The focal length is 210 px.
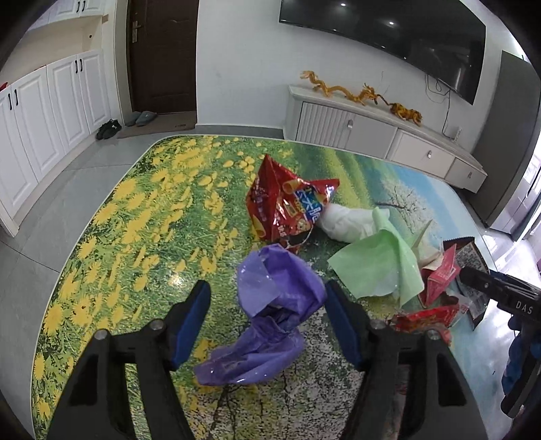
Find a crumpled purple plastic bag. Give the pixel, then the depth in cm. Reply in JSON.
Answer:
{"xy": [270, 314], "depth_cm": 9.9}

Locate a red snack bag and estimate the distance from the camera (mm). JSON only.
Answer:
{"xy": [287, 206], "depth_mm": 153}

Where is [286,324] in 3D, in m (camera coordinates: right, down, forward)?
(0.010, 0.050, 0.099)

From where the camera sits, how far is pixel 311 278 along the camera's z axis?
99mm

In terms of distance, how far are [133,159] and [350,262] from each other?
1409 mm

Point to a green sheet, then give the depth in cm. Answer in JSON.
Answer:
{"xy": [378, 267], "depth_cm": 14.2}

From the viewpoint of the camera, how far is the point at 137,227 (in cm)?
17.2

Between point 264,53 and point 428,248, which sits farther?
point 264,53

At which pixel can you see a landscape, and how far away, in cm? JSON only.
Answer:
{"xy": [142, 210], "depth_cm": 18.7}

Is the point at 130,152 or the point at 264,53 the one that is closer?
the point at 264,53

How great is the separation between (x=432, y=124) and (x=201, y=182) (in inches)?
68.87

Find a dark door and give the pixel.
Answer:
[162,57]

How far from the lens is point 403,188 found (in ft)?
0.859

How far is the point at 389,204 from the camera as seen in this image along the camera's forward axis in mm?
229

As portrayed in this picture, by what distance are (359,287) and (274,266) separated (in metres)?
0.086

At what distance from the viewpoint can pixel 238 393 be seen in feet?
0.313

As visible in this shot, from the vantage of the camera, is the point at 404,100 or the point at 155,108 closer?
the point at 404,100

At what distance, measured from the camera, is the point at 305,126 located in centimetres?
96.5

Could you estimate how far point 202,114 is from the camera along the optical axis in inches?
47.16

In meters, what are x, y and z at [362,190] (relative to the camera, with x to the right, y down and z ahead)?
(0.120, -0.049, 0.242)

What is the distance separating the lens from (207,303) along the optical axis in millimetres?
103

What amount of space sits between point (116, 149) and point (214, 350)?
5.570 ft
